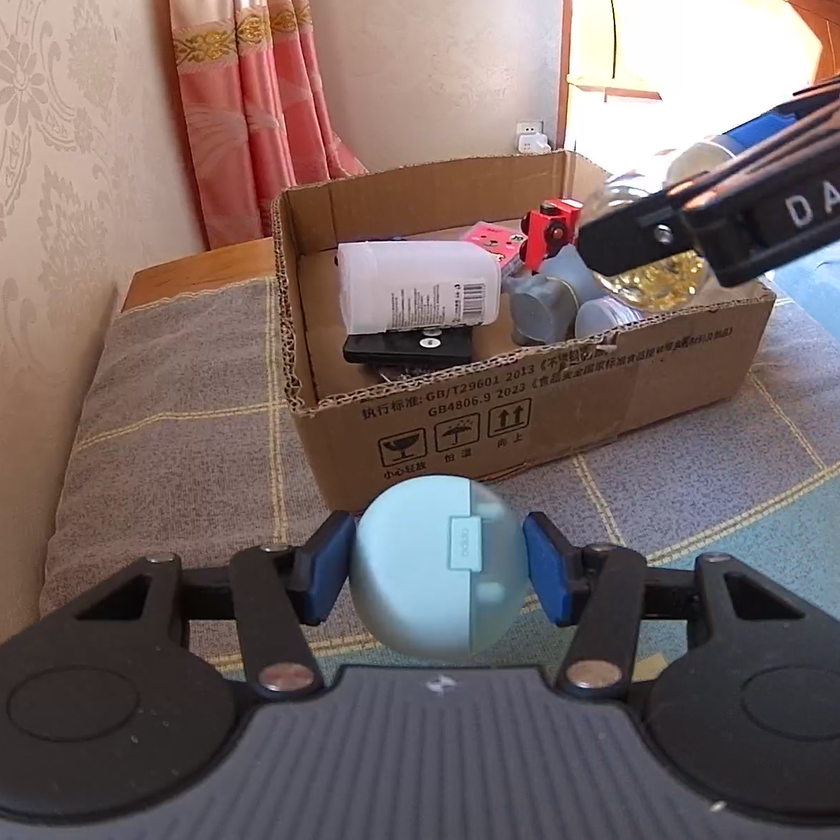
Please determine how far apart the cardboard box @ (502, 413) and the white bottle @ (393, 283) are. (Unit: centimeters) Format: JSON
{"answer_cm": 9.0}

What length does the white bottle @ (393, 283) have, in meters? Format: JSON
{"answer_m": 0.085}

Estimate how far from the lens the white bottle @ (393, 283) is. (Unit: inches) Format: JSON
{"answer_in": 10.3}

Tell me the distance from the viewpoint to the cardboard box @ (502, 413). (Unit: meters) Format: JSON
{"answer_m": 0.224}

